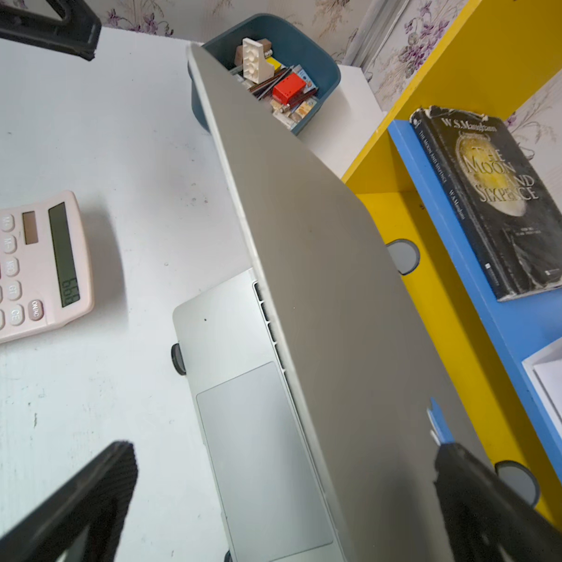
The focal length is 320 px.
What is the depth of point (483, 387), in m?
0.433
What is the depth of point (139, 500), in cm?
26.3
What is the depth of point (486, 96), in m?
0.379
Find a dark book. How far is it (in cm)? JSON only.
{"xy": [530, 254], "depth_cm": 31.7}
